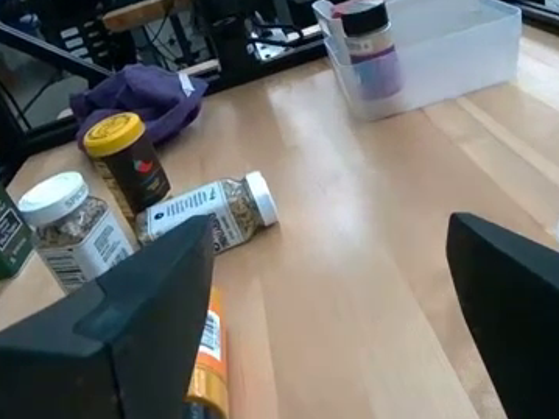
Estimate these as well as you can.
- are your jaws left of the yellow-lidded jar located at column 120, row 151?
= no
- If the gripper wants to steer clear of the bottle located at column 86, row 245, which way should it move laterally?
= right
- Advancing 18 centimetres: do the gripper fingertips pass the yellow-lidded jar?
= no
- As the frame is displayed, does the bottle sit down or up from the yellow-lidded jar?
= down
